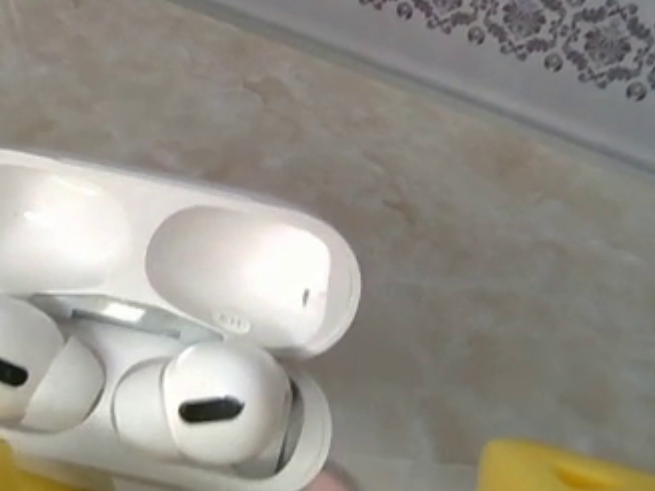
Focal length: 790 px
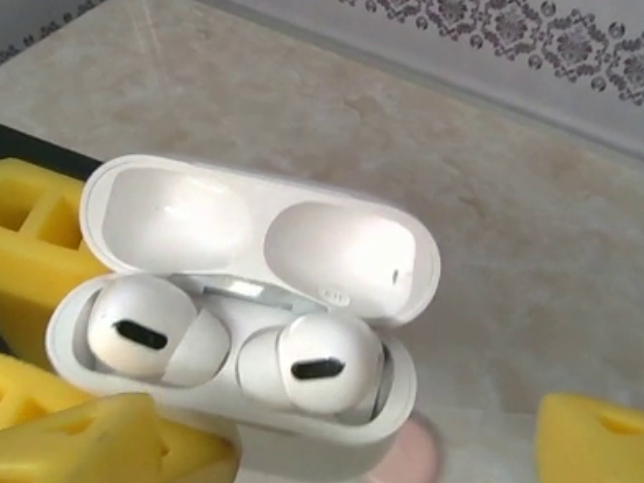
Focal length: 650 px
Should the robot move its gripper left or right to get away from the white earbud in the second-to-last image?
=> right
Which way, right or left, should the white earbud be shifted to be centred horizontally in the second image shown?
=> right
